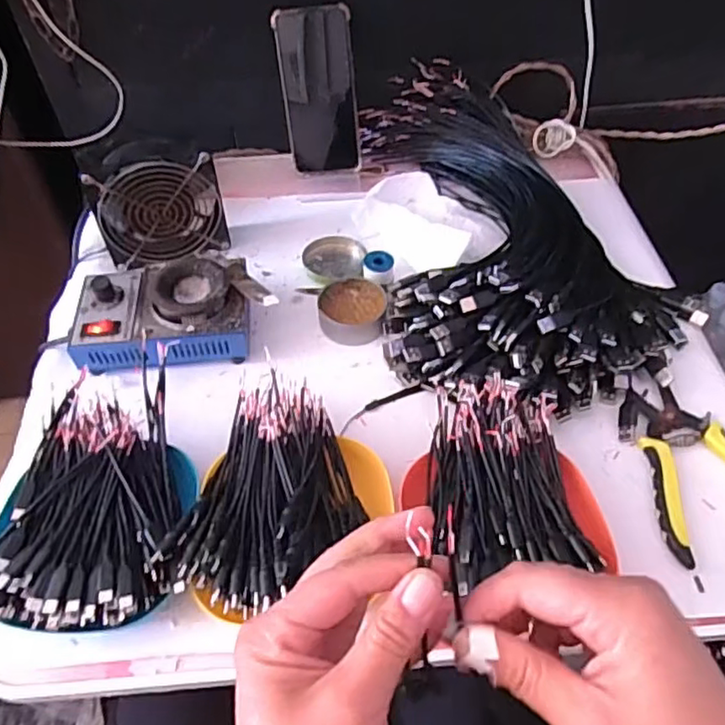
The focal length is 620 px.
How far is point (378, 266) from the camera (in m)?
0.61
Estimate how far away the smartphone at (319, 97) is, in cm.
67.9
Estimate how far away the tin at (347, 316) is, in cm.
58.8
